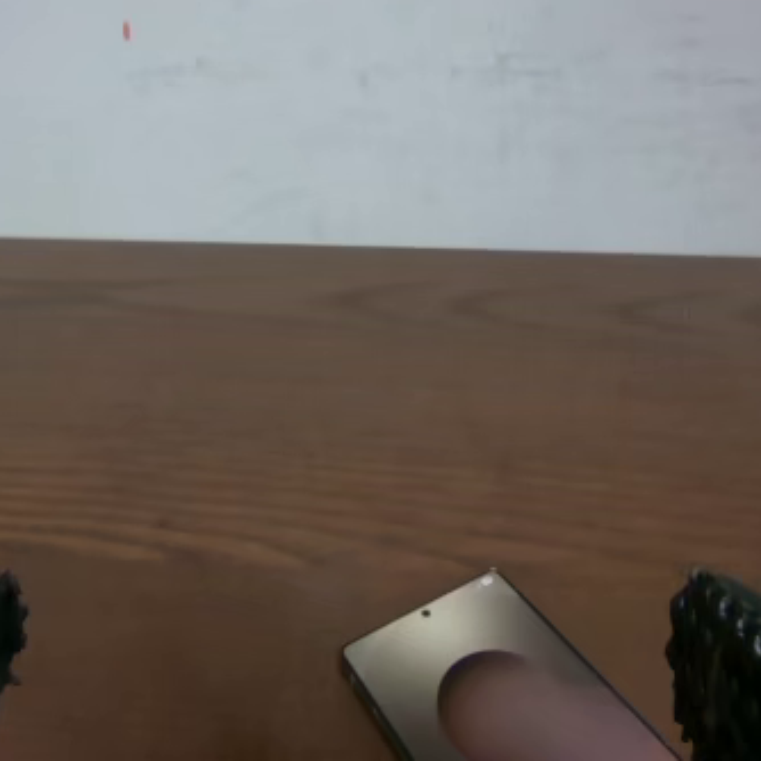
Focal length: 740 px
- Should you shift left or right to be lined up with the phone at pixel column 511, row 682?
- right
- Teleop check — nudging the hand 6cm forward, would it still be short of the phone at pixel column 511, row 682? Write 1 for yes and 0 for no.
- 1
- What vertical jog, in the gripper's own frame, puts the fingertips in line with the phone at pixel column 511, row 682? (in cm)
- down by 14.8cm
